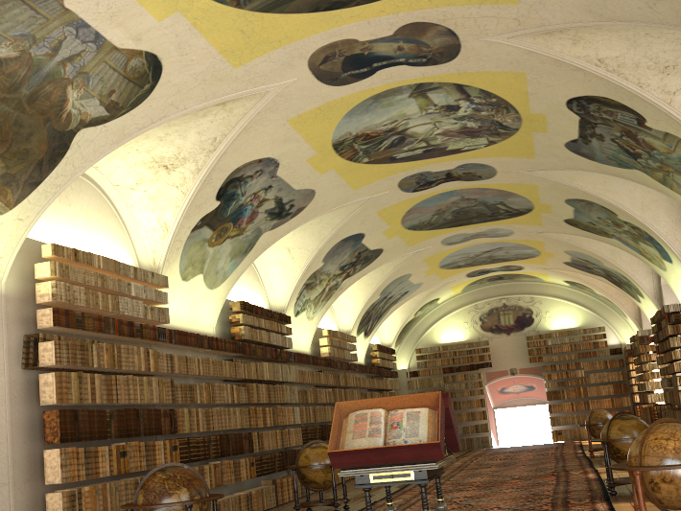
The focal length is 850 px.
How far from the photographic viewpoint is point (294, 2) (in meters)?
11.8

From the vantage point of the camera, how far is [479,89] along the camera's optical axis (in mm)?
15571

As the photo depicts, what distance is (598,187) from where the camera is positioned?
21110mm

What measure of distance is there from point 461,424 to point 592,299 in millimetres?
8198

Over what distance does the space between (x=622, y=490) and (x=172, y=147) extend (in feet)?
34.0

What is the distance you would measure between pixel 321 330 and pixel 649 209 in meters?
12.0

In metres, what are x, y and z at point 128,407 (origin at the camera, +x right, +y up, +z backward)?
(-3.87, -2.77, -15.22)

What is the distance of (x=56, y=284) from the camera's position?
12.4 metres

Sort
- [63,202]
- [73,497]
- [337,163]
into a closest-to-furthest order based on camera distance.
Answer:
[73,497]
[63,202]
[337,163]

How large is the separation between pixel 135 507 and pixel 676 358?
15.4 meters

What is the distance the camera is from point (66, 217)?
14204mm

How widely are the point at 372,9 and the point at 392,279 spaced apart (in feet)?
63.3

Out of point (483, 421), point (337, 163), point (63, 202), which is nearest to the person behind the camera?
point (63, 202)

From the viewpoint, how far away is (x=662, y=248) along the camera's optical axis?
22.4 m

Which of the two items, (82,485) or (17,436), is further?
(82,485)

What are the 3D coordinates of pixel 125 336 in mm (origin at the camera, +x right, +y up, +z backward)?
(-3654, -1366, -14233)

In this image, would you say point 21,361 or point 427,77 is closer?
point 21,361

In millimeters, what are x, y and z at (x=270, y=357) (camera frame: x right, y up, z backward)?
(-1789, -2577, -21412)

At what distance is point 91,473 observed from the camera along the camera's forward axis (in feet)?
40.9

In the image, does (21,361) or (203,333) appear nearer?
(21,361)

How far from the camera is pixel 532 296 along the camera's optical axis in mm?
39667

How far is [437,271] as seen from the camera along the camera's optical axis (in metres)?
33.7

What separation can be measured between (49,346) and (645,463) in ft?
26.8
